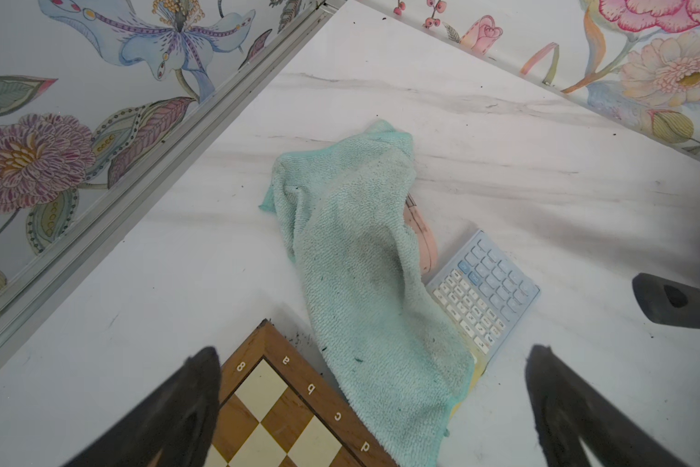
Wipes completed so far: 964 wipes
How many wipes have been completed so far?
964 wipes

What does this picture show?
A mint-green cloth lies on a white marbled surface, partly covering other items, with a pale blue calculator and the corner of a wooden chessboard beside it and floral patterns at the edges.

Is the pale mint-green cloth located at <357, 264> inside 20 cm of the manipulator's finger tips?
Yep.

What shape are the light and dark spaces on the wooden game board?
Square

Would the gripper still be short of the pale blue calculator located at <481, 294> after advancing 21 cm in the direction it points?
Nope.

